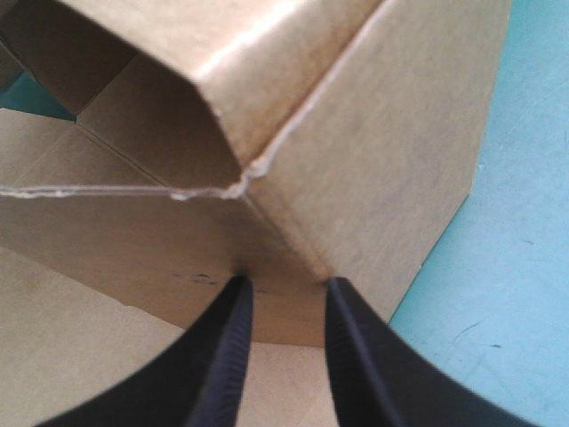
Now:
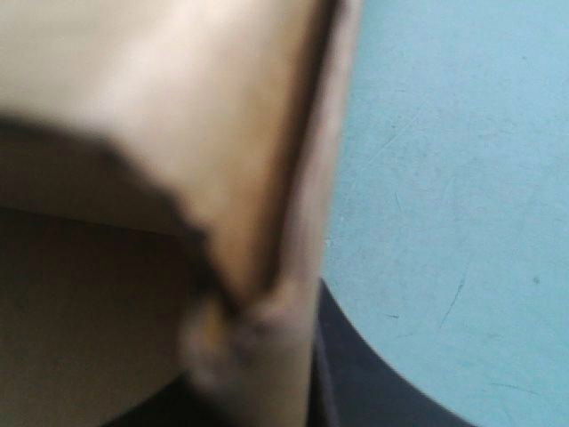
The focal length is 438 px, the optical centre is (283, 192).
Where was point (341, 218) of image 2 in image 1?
[501, 147]
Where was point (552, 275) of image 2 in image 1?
out of view
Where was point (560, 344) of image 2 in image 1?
out of view
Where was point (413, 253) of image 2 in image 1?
[568, 190]
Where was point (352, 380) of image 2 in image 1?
on the gripper
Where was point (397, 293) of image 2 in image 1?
[539, 223]
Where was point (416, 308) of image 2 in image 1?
[554, 239]
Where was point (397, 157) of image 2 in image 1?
out of view
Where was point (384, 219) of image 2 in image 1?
[546, 154]
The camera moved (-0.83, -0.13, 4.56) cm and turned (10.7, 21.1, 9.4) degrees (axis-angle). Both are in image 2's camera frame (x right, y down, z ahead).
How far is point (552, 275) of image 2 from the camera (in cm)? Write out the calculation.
Match in image 1: out of view, so can't triangulate
Depth by eye ~ 21.9 cm
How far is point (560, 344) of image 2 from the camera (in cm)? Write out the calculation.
Match in image 1: out of view, so can't triangulate
Depth by eye ~ 20.0 cm
